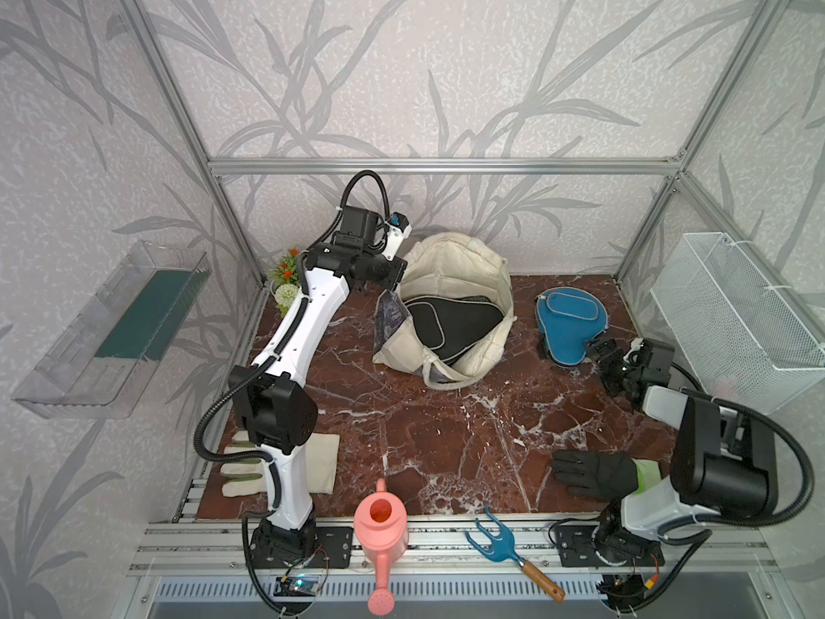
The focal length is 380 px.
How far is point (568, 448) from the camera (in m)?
0.88
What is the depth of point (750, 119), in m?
0.79
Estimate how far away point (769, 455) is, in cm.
46.0
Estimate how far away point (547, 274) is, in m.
1.26
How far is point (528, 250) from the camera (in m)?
1.21
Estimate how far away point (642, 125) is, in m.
0.91
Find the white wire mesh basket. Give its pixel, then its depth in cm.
(752, 352), 63.7 cm
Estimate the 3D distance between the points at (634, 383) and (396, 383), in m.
0.55
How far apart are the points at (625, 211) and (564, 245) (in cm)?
19.0
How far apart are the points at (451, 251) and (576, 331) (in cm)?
43.4
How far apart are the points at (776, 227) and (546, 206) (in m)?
0.50
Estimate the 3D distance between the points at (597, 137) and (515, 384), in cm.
64.8
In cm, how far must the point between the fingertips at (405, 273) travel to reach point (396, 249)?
10.7
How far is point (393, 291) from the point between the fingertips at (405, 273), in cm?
11.2
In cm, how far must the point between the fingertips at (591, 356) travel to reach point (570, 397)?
11.7
